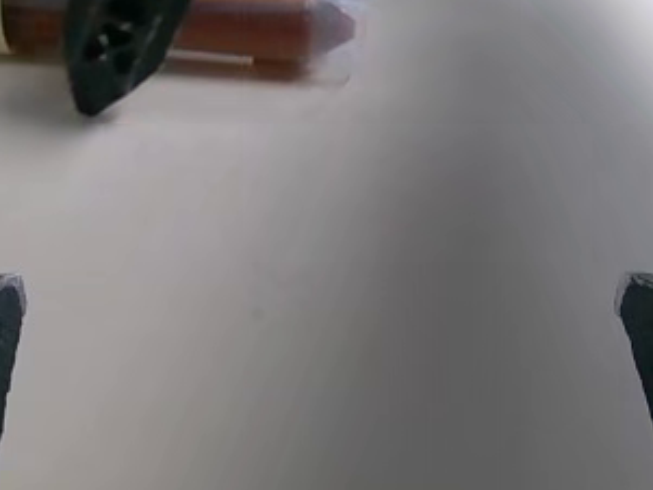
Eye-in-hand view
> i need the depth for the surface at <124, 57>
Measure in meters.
0.221 m.
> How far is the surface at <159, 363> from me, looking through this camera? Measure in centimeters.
17.2 cm.
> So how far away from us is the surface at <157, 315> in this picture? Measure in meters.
0.181 m.
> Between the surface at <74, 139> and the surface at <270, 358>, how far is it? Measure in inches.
3.5 in.
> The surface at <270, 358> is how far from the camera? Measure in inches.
7.0 in.
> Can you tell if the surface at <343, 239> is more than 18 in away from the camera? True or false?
False.
